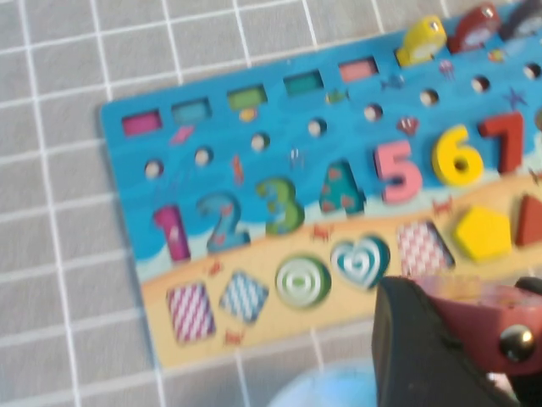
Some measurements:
3D distance between pixel (369, 79) and pixel (117, 369)	10 inches
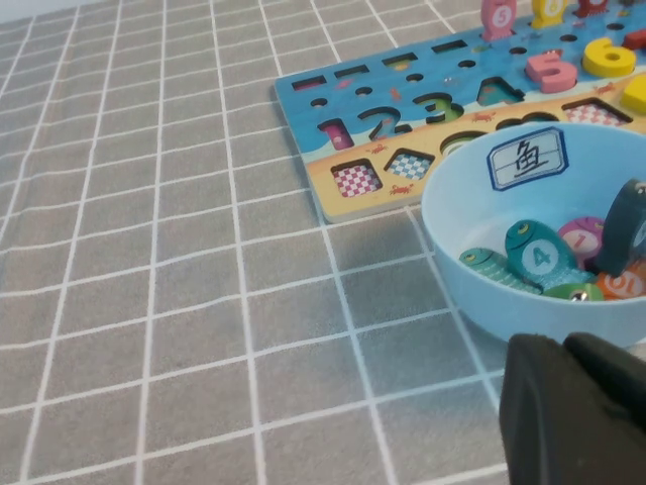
3D distance between pixel (220, 241) and pixel (429, 409)	6 inches
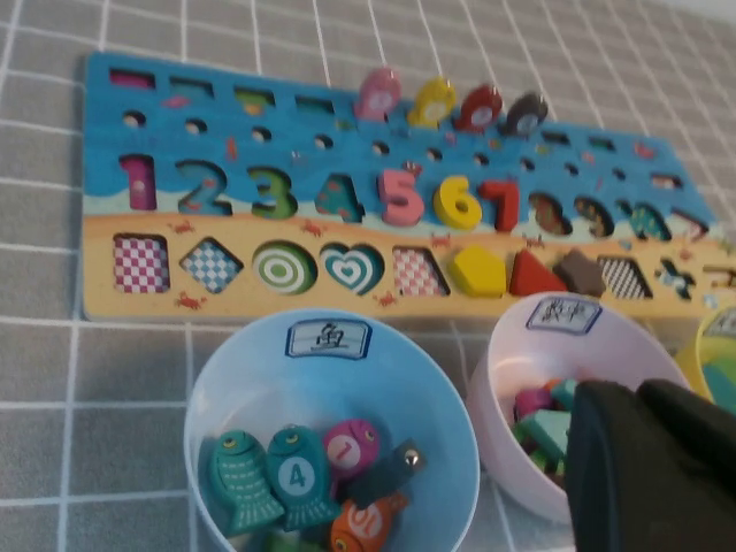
3D distance between pixel (606, 458) and pixel (182, 312)	10 inches
